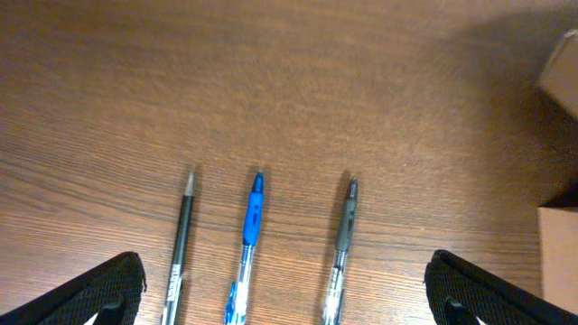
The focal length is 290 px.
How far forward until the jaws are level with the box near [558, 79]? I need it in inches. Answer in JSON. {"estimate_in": 5.7}
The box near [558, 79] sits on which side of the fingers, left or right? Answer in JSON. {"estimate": "right"}
